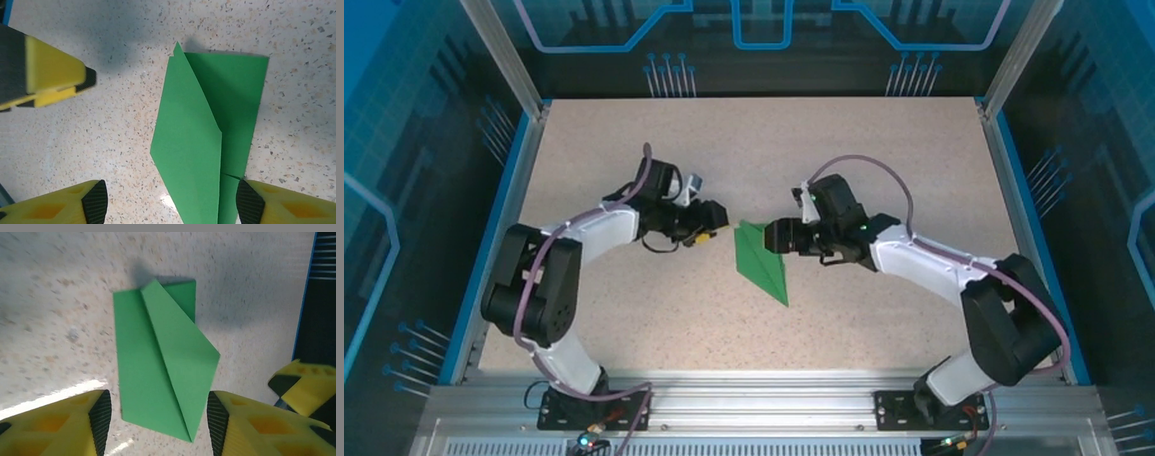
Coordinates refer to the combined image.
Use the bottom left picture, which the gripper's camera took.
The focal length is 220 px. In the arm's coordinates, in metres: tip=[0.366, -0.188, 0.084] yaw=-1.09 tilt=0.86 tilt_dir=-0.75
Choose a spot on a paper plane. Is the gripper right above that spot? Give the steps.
Paper plane: at (161, 360)
Where the gripper would land: (77, 357)
Offset right in the image: about 0.081 m
Offset up in the image: about -0.026 m
Image right, in the arm's axes = (cos(yaw), sin(yaw)) = (cos(-1.09), sin(-1.09)) = (0.462, -0.887)
Image up, in the arm's axes = (-sin(yaw), cos(yaw)) = (0.887, 0.462)
Move = offset right * image right + offset up * image up = 0.081 * (0.462, -0.887) + (-0.026) * (0.887, 0.462) = (0.014, -0.084) m
Goal = tip + move = (0.366, -0.188) + (0.014, -0.084) = (0.380, -0.272) m
Length of the move = sqrt(0.014^2 + (-0.084)^2) = 0.085 m
Lined up (within 0.02 m)? 0.085 >= 0.02, so no
